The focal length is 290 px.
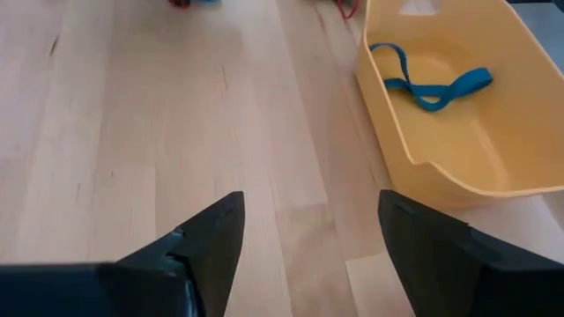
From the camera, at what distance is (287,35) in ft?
1.080

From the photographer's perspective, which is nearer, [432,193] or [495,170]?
[432,193]

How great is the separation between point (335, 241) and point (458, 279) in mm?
171

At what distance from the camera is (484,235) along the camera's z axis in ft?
0.226

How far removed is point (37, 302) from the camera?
0.119 ft

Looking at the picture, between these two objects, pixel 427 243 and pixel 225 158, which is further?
pixel 225 158

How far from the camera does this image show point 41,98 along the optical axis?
0.839 ft

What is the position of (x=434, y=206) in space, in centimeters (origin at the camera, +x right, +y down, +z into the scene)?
(12.5, 4.0, 23.2)

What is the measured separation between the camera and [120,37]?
29.9cm

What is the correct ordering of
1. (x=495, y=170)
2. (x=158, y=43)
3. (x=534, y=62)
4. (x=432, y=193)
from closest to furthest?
(x=432, y=193) < (x=534, y=62) < (x=495, y=170) < (x=158, y=43)

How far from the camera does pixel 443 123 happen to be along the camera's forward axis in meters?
0.295

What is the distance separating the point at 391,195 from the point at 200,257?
66 mm

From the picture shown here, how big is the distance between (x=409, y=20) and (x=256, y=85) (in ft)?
0.553

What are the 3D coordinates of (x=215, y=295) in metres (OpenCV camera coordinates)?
(-0.017, 0.036, 0.075)

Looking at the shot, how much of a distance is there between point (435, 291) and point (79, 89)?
1.027 ft

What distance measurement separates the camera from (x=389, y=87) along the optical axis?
303mm

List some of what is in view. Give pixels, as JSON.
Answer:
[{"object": "blue rubber band", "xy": [460, 88]}]

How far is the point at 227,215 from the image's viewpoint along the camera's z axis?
3.26 inches
